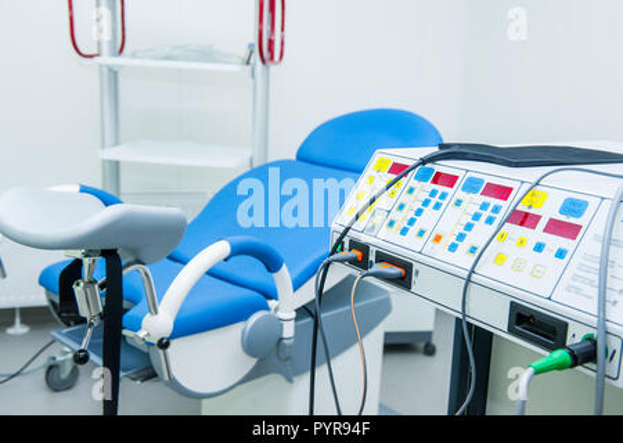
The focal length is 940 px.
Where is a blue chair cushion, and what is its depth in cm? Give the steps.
Location: (191, 312)
Endpoints: (39, 278), (266, 309)
Size in the image = sqrt((266 - 39)^2 + (309 - 278)^2) = 229 px
Actual size ≈ 50.8 cm
Depth = focal length * actual size / size in the image = 940 * 50.8 / 229 = 208.5 cm
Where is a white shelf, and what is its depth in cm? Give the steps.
Location: (168, 64)
Endpoints: (93, 60), (248, 67)
Size in the image = sqrt((248 - 93)^2 + (67 - 60)^2) = 155 px
Actual size ≈ 46.0 cm
Depth = focal length * actual size / size in the image = 940 * 46.0 / 155 = 279.0 cm
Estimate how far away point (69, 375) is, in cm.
286.1
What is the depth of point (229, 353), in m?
2.099
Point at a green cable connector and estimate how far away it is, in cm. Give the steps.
Location: (553, 362)
Endpoints: (529, 367), (572, 357)
Size in the image = sqrt((572 - 529)^2 + (367 - 357)^2) = 44 px
Actual size ≈ 6.6 cm
Depth = focal length * actual size / size in the image = 940 * 6.6 / 44 = 141.0 cm
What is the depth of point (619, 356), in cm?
138.6
